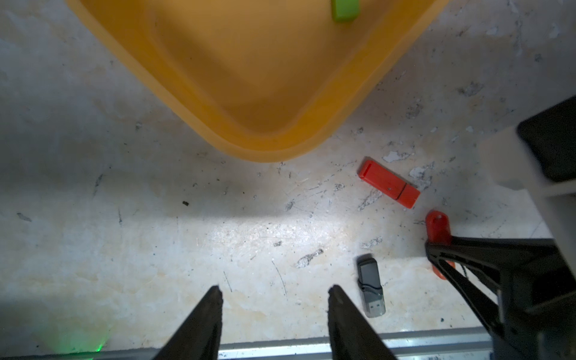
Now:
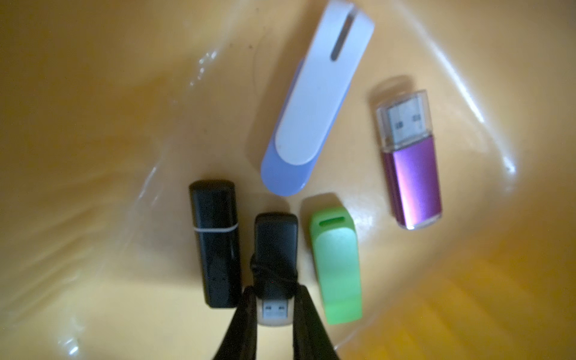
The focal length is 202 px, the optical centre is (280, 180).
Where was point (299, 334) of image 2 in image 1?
on the gripper
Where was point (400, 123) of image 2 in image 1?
out of view
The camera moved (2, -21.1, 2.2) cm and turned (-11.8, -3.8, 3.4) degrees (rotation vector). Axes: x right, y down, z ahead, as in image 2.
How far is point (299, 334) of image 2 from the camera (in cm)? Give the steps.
Match in image 1: it moves with the camera, so can't triangulate
Estimated depth ≈ 6.5 cm
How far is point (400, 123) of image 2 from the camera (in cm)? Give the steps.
Match in image 1: out of view, so can't triangulate
Estimated depth ≈ 6.9 cm
